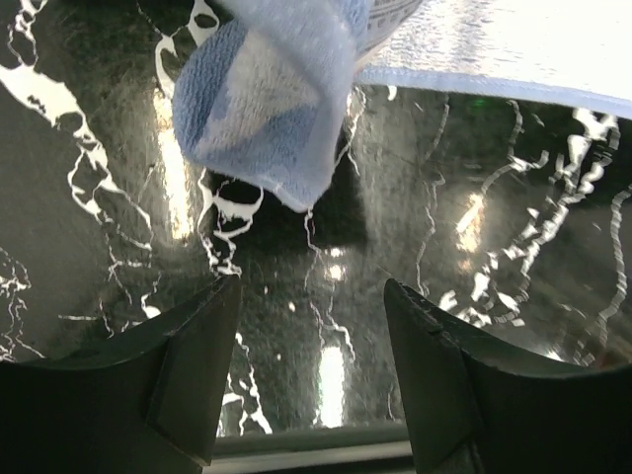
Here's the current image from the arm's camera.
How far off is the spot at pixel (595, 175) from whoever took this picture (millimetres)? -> 174 millimetres.
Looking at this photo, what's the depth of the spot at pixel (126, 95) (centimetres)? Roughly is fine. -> 14 centimetres.
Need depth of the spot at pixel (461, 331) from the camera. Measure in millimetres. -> 94 millimetres.
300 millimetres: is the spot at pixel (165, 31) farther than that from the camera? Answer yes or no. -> No.
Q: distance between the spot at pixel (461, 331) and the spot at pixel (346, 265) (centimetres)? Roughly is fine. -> 9 centimetres.
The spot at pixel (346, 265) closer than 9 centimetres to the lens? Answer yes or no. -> No.
